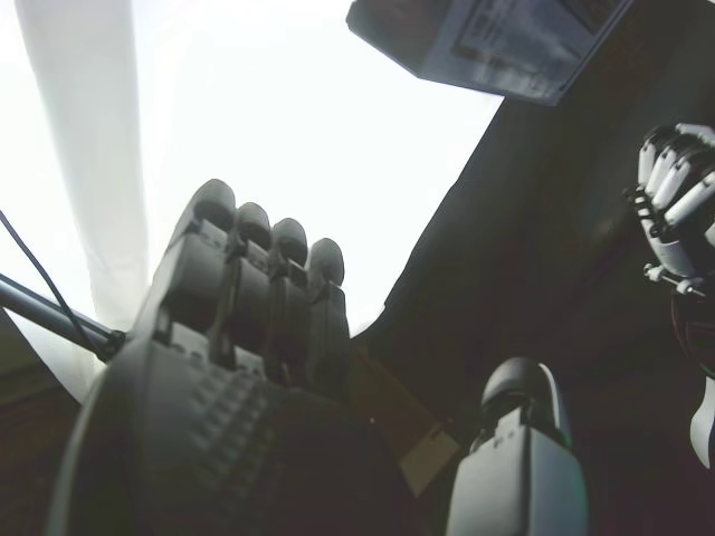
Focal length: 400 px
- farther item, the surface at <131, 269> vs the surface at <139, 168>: the surface at <131, 269>
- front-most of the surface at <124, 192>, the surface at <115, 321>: the surface at <124, 192>
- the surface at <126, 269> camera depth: 10.5 inches
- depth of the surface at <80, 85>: 6.6 inches
